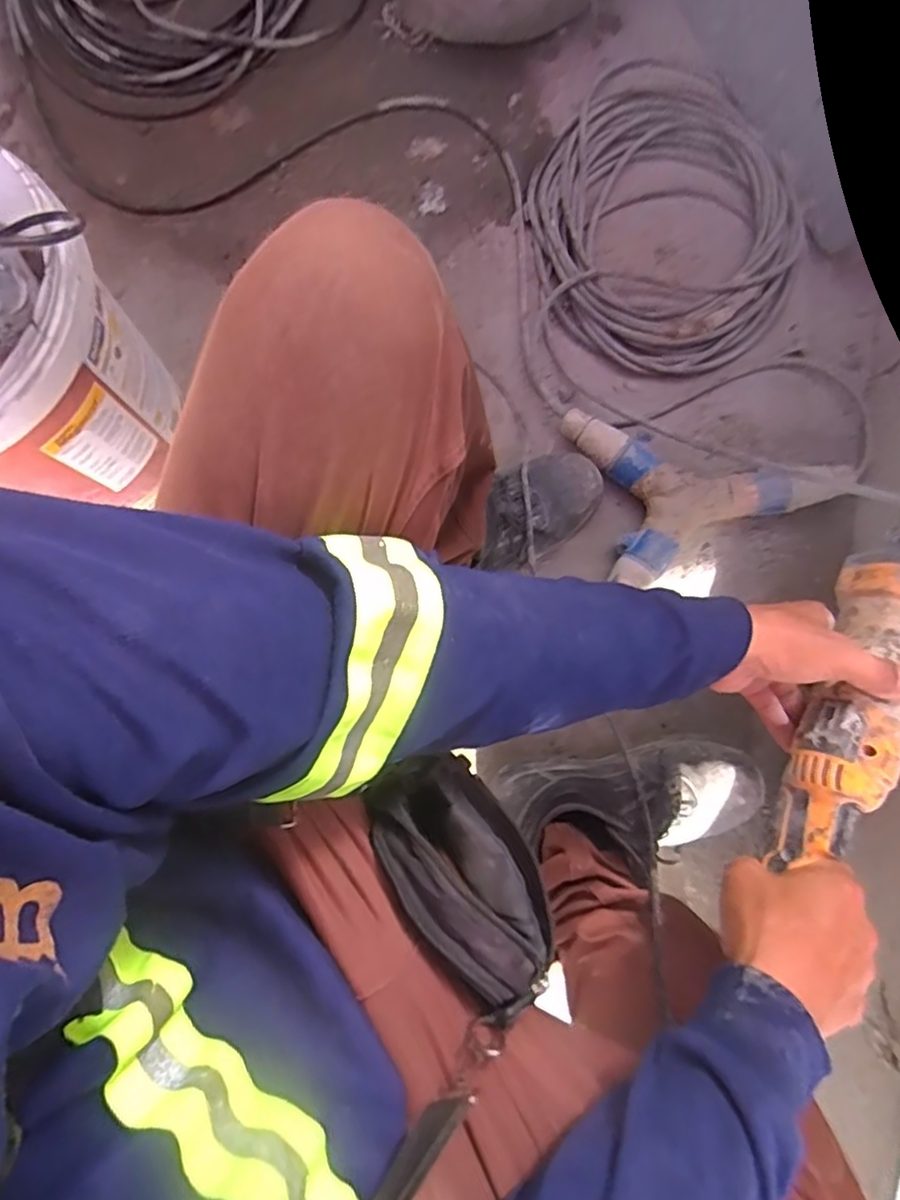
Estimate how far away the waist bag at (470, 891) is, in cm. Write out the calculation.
Endpoints: (391, 768), (532, 1003)
Actual size ≈ 16.2 cm
Apparent size = √((532 − 391)² + (1003 − 768)²) = 274 px
Focal length ≈ 640 px
Depth = focal length × actual size ÷ apparent size = 640 × 16.2 ÷ 274 = 37.8 cm
